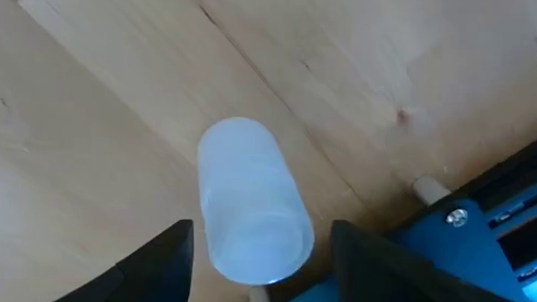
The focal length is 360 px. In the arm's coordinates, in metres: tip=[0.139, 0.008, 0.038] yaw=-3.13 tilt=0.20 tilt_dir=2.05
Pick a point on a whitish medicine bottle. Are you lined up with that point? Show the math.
Whitish medicine bottle: pixel (248, 187)
Going straight down, the gripper lands at: (265, 235)
Gap right in the image ≈ -0.004 m
Gap up in the image ≈ 0.012 m
Image right, in the arm's axes = (cos(yaw), sin(yaw)) = (cos(-3.13), sin(-3.13)) = (-1.000, -0.012)
Image up, in the arm's axes = (-sin(yaw), cos(yaw)) = (0.012, -1.000)
Move = gap right × image right + gap up × image up = -0.004 × (-1.000, -0.012) + 0.012 × (0.012, -1.000) = (0.004, -0.012) m
Target = tip + move = (0.139, 0.008) + (0.004, -0.012) = (0.143, -0.004) m
Distance to move = √(0.004² + (-0.012)²) = 0.013 m
Lined up (within 0.02 m)? 0.013 < 0.02, so yes
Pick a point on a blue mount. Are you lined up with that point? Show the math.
Blue mount: pixel (494, 252)
Going straight down, the gripper lands at: (265, 235)
Gap right in the image ≈ 0.117 m
Gap up in the image ≈ -0.045 m
Image right, in the arm's axes = (cos(yaw), sin(yaw)) = (cos(-3.13), sin(-3.13)) = (-1.000, -0.012)
Image up, in the arm's axes = (-sin(yaw), cos(yaw)) = (0.012, -1.000)
Move = gap right × image right + gap up × image up = 0.117 × (-1.000, -0.012) + (-0.045) × (0.012, -1.000) = (-0.118, 0.044) m
Target = tip + move = (0.139, 0.008) + (-0.118, 0.044) = (0.021, 0.052) m
Distance to move = √((-0.118)² + 0.044²) = 0.126 m
Lined up (within 0.02 m)? 0.126 ≥ 0.02, so no
